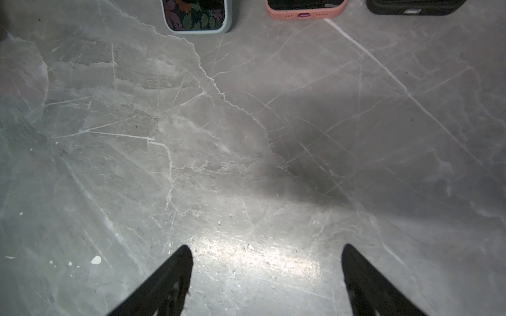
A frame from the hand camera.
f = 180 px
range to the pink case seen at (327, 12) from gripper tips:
0.184m
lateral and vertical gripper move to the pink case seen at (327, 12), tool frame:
right 0.057m and up 0.121m
